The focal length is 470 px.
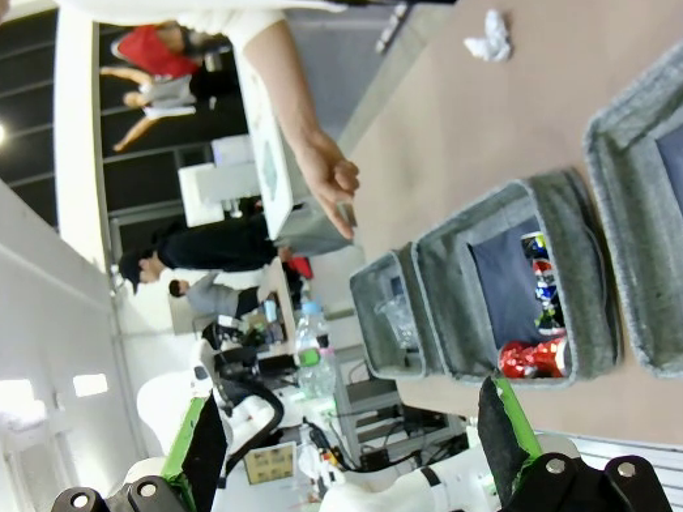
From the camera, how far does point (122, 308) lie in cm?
560.9

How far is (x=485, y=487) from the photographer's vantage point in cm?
86.5

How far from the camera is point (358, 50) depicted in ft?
9.895

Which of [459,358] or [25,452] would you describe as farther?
[25,452]

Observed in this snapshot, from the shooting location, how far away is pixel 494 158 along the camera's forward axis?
23.78 inches

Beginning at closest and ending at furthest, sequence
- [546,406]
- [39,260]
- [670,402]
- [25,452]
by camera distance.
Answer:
[670,402] < [546,406] < [25,452] < [39,260]

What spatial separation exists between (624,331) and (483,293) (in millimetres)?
261

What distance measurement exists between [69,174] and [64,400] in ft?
9.183

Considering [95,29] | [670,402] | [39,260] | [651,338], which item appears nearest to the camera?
[651,338]

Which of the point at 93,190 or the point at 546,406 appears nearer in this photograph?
the point at 546,406

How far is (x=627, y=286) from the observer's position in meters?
0.342

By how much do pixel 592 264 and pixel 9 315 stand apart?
11.687 feet

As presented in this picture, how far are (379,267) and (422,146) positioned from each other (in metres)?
0.293

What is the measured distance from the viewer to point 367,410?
2444 millimetres

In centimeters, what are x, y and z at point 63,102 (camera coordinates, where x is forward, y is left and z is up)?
(478.7, 327.2, 184.3)

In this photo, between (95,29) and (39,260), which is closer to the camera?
(39,260)

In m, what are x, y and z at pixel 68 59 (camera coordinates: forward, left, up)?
(4.738, 3.250, 2.387)

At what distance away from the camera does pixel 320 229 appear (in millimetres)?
2611

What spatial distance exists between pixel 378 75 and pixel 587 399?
2.687m

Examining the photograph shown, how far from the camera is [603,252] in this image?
44.4 centimetres

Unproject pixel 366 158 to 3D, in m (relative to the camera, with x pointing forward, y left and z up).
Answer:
(1.039, -0.055, 0.214)

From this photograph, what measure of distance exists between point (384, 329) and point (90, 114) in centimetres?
527.5

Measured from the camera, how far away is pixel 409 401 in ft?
3.446
